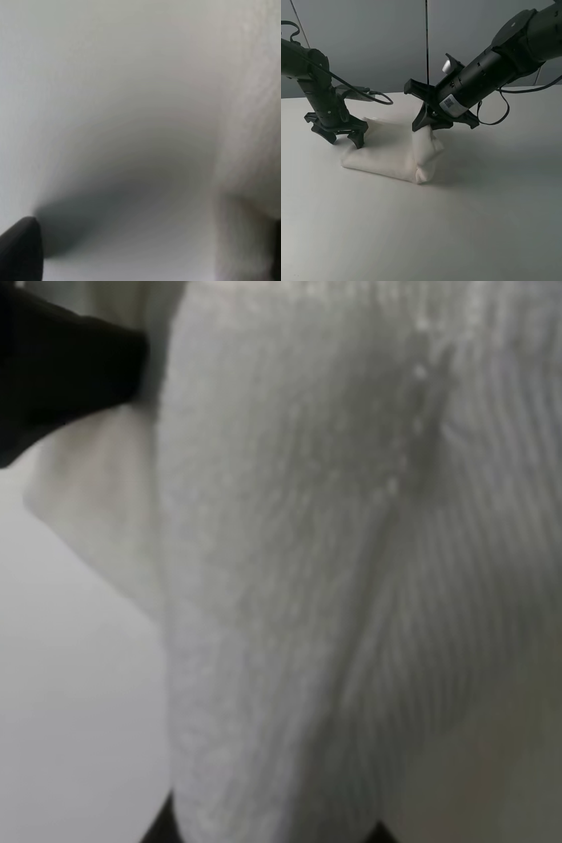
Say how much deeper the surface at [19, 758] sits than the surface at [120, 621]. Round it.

5 cm

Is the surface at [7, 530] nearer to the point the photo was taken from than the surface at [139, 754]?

no

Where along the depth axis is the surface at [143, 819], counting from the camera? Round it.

32 cm

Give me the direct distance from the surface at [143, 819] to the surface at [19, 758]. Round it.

9 cm

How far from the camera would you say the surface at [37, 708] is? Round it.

36 cm

